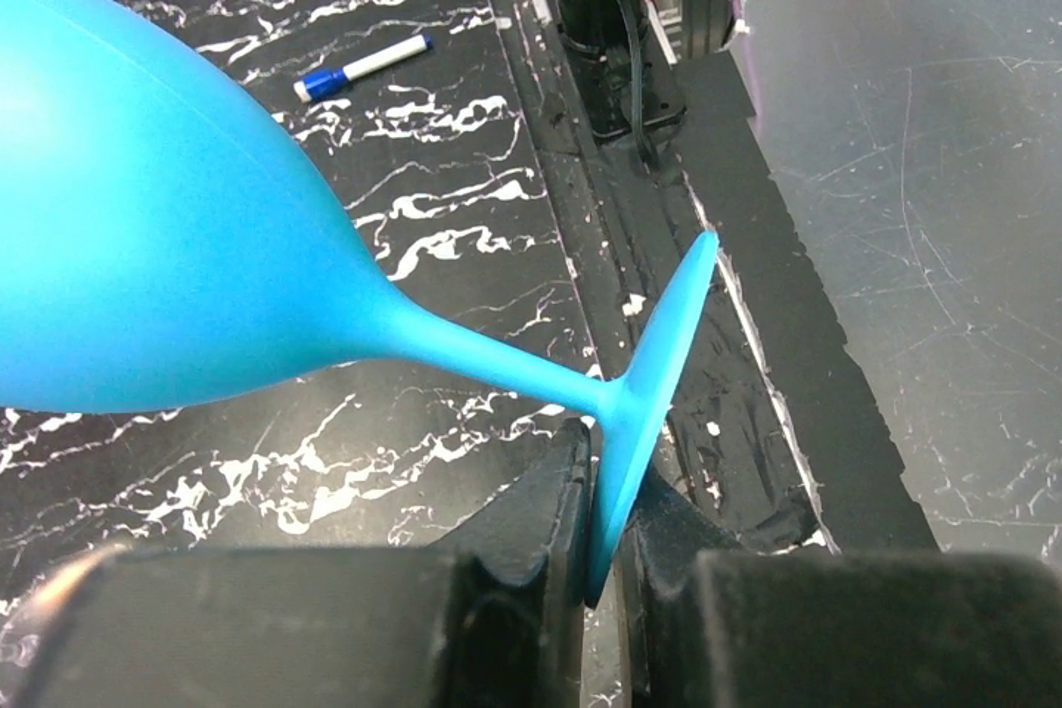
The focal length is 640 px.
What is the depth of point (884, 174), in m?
0.423
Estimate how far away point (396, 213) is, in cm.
45.5
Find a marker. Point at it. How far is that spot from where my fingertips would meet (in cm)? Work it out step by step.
Where the fingertips would meet: pixel (599, 436), depth ~ 14.9 cm
Marker: pixel (323, 81), depth ~ 49.1 cm
Ahead = object depth - fingertip depth = 49.1 - 14.9 = 34.2 cm
Right of the fingertips ~ -22.0 cm
Down from the fingertips ~ -23.4 cm
Distance = sqrt(ahead**2 + right**2 + down**2) = sqrt(34.2**2 + (-22.0)**2 + (-23.4)**2) = 46.9 cm
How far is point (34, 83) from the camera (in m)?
0.093
